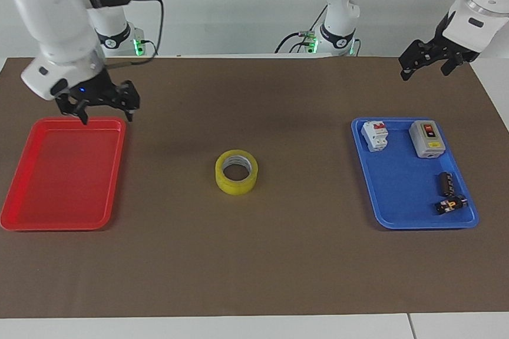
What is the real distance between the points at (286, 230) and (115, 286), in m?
0.417
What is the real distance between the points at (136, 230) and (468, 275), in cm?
78.8
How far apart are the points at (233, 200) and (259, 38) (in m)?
1.270
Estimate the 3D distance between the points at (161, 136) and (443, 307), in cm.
80.8
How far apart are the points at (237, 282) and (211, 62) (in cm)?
71.5
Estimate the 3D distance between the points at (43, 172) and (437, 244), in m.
1.024
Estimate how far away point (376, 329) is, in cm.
77.2
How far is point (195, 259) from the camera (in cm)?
84.9
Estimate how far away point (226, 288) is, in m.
0.815
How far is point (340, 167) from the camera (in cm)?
100.0
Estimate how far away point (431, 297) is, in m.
0.810
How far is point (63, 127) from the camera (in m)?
1.049
